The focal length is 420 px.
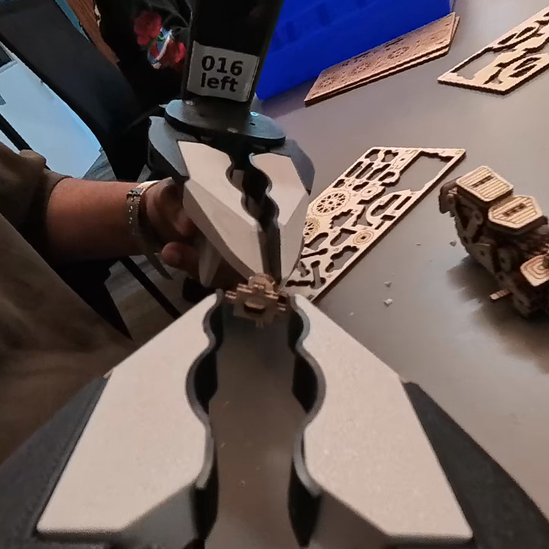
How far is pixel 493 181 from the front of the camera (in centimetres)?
20.2

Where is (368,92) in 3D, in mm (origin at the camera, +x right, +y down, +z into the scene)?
(101, -192, 494)

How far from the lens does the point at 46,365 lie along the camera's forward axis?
27.7 cm

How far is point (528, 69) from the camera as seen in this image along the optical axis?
36.4 cm

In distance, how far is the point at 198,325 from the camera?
4.35 inches

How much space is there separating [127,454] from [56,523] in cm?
1.5

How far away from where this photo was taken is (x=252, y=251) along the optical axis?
173 millimetres

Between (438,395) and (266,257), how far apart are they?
0.325ft

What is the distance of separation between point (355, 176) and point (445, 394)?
8.81 inches

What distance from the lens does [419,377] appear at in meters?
0.20

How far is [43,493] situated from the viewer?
6.2cm

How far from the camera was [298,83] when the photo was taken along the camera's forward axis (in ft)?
2.09

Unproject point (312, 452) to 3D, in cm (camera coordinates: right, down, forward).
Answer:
(0.7, 3.3, 7.3)

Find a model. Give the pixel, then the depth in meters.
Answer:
[514, 233], 0.185 meters
